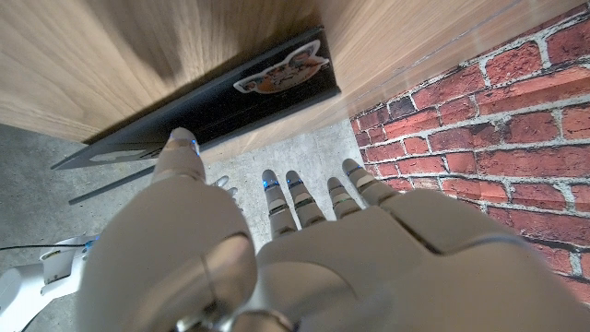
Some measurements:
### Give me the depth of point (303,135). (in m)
~1.006 meters

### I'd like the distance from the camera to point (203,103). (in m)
~0.179 meters

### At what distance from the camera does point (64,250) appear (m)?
~0.364 meters

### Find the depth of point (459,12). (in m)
~0.202 meters

